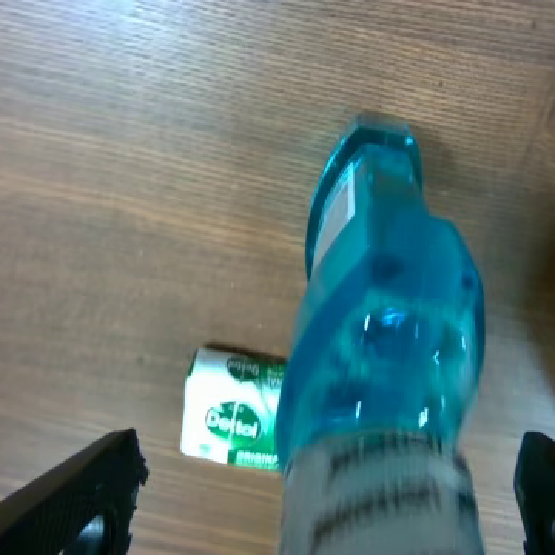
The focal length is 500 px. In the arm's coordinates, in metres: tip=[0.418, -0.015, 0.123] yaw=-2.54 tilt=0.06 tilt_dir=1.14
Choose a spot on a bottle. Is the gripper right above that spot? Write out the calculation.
Bottle: pixel (380, 386)
Going straight down, the gripper lands at: (345, 209)
Error right in the image ≈ 0.009 m
Error up in the image ≈ 0.018 m, ignoring height (the point only appears below the landing spot because of the viewpoint)
Image right, in the arm's axes = (cos(yaw), sin(yaw)) = (cos(-2.54), sin(-2.54)) = (-0.824, -0.566)
Image up, in the arm's axes = (-sin(yaw), cos(yaw)) = (0.566, -0.824)
Move = error right * image right + error up * image up = 0.009 * (-0.824, -0.566) + 0.018 * (0.566, -0.824) = (0.003, -0.020) m
Goal = tip + move = (0.418, -0.015) + (0.003, -0.020) = (0.421, -0.035) m
Length of the move = sqrt(0.003^2 + (-0.020)^2) = 0.02022 m
Lined up (within 0.02 m)? 0.02022 >= 0.02, so no
